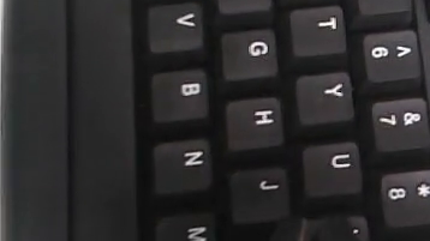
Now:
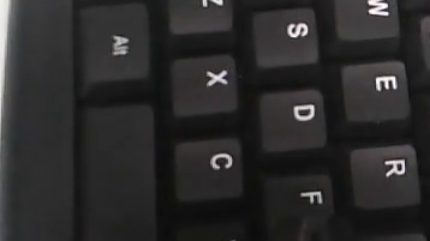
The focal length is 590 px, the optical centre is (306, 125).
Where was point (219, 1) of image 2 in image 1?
out of view
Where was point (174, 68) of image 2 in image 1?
out of view
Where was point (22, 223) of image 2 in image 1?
[23, 10]
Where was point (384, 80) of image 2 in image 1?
out of view
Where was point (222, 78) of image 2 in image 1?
out of view
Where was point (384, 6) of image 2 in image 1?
out of view
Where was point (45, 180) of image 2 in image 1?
out of view
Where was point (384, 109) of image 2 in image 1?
out of view
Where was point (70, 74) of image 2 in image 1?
out of view
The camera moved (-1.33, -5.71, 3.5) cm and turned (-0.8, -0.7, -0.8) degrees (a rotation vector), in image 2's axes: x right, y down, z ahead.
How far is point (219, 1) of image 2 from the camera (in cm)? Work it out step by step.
In image 1: out of view, so can't triangulate
Estimated depth ≈ 13.7 cm
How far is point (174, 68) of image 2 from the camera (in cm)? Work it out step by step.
In image 1: out of view, so can't triangulate
Estimated depth ≈ 13.3 cm
